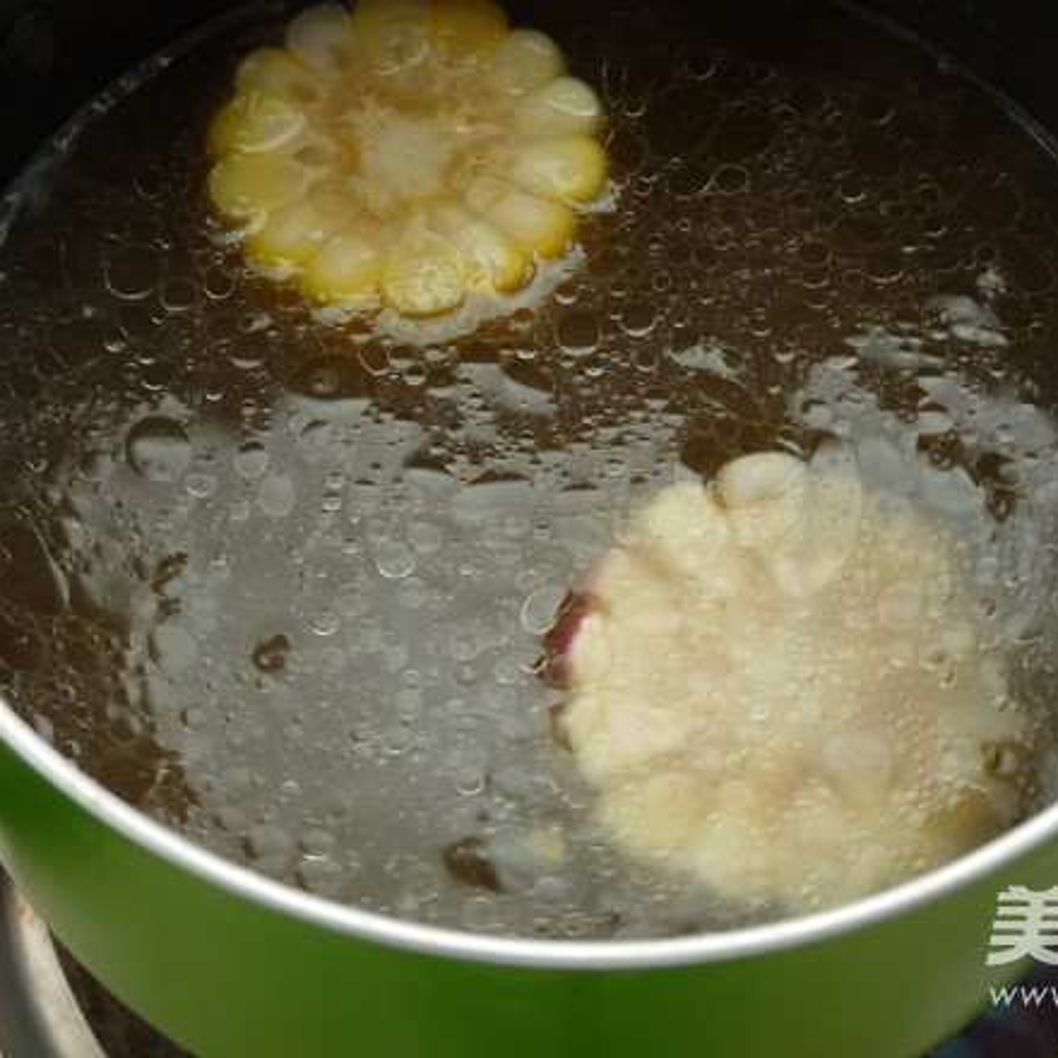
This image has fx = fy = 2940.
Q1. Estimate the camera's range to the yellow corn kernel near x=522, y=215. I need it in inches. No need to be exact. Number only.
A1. 15

